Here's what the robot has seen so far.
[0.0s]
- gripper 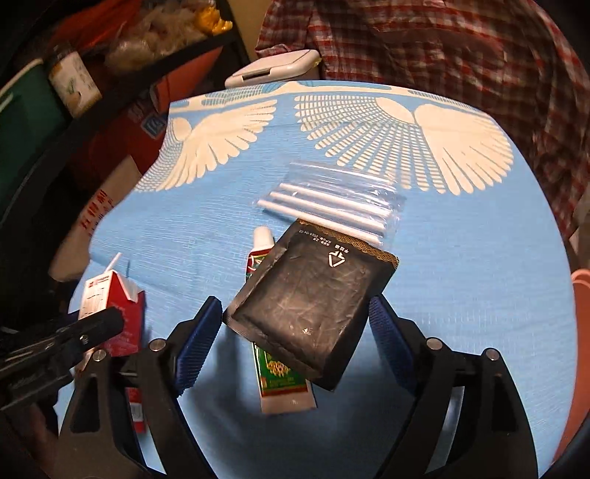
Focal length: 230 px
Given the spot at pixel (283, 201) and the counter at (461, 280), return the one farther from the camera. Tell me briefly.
Probably the spot at pixel (283, 201).
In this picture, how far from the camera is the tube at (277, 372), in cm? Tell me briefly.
I'd say 10.6 cm.
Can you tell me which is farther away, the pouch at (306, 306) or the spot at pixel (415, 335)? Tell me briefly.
That's the pouch at (306, 306).
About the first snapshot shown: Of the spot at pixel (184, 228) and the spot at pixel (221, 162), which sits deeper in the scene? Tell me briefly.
It would be the spot at pixel (221, 162).
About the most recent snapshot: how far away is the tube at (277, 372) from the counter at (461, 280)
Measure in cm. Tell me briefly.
approx 11.8 cm
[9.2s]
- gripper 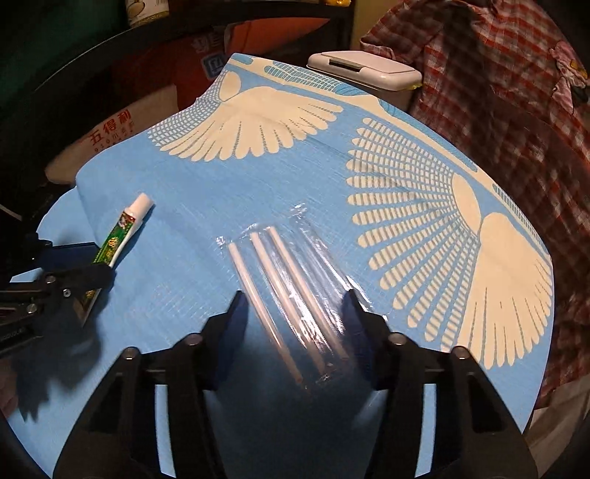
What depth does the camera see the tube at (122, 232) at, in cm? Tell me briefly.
The depth is 12.5 cm.
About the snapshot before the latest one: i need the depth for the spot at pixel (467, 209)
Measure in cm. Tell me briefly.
I'd estimate 13.3 cm.
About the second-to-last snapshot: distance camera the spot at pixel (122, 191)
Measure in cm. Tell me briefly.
It's about 32.2 cm away.
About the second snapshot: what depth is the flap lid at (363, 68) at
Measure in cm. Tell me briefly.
Depth: 29.5 cm.
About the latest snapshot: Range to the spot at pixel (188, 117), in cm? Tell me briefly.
Approximately 21.8 cm.
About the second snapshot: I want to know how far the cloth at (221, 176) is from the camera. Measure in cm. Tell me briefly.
Depth: 16.6 cm.
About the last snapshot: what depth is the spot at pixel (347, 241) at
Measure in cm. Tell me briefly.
The camera is 14.2 cm from the spot at pixel (347, 241).
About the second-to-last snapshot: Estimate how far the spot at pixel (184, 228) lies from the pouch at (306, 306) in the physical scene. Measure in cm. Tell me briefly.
The distance is about 12.7 cm.
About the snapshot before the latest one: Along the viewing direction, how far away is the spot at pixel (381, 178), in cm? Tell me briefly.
That's 16.9 cm.
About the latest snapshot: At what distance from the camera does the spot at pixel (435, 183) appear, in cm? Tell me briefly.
Roughly 16.2 cm.
